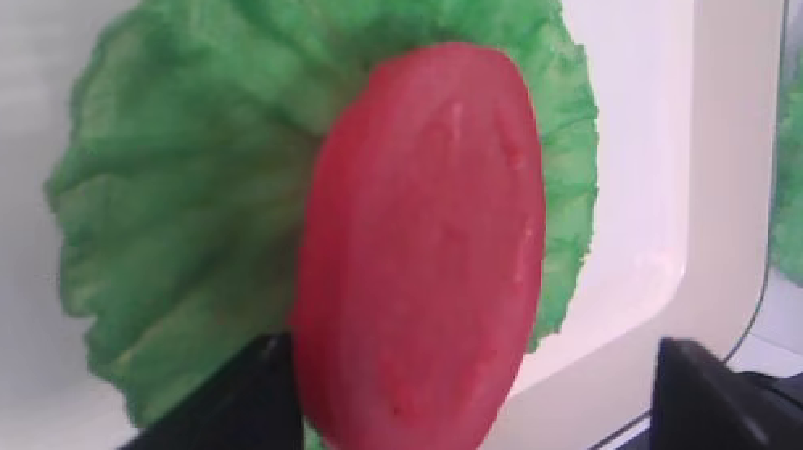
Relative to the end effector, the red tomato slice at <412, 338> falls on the left.
